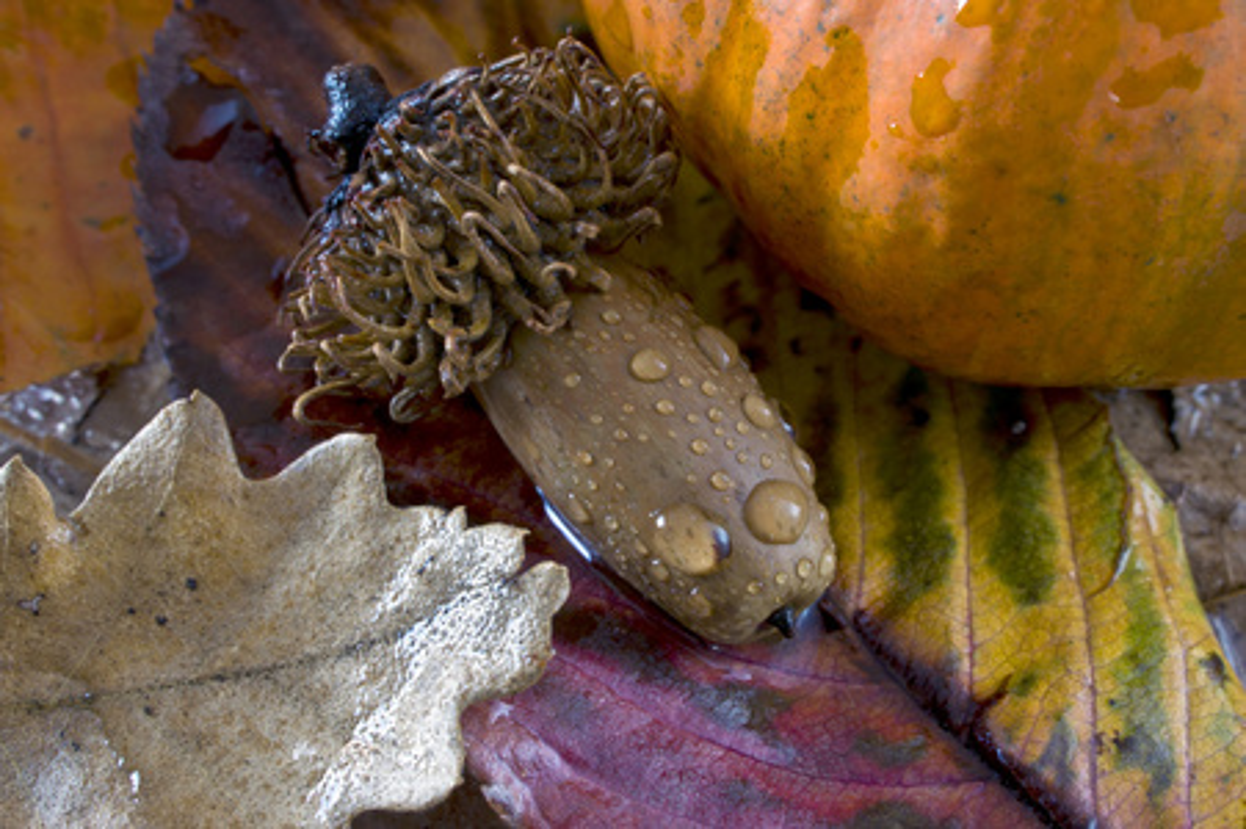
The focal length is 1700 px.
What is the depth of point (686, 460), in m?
0.109
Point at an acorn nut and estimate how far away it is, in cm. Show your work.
Location: (553, 327)
Edge pixels: (343, 67), (797, 614)
Span in pixels = √((797 − 343)² + (614 − 67)²) = 711 px
Actual span ≈ 4.6 cm
Depth = focal length × actual span ÷ span in pixels = 1700 × 4.6 ÷ 711 = 11.0 cm
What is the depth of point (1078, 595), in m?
0.119
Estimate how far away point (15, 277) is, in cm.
14.3
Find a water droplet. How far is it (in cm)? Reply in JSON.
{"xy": [689, 540], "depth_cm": 10.9}
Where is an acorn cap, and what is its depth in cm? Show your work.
Location: (471, 222)
Edge pixels: (296, 402), (639, 75)
Span in pixels = √((639 − 296)² + (402 − 75)²) = 474 px
Actual span ≈ 3.1 cm
Depth = focal length × actual span ÷ span in pixels = 1700 × 3.1 ÷ 474 = 11.1 cm
